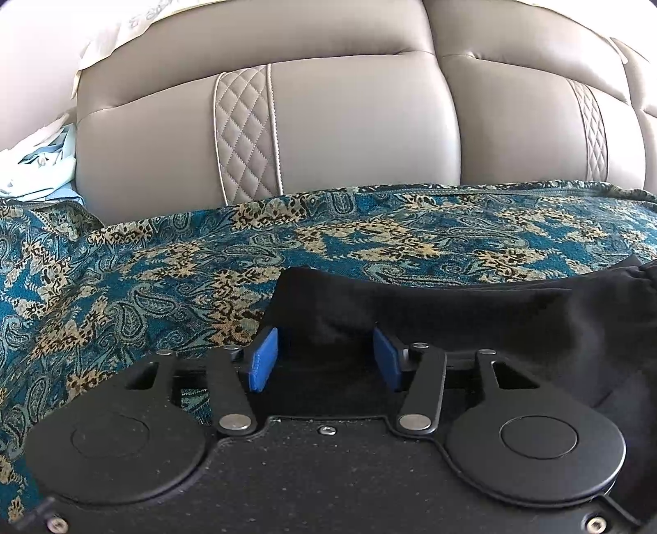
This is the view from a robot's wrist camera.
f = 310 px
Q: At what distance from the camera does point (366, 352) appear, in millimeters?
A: 141 millimeters
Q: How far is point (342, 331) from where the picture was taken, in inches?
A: 5.7 inches
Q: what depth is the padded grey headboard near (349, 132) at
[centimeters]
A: 40.5 centimeters
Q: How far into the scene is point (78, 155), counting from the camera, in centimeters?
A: 40.4 centimeters
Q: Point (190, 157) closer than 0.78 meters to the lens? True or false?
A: True
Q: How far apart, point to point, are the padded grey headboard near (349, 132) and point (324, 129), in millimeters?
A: 36 millimeters
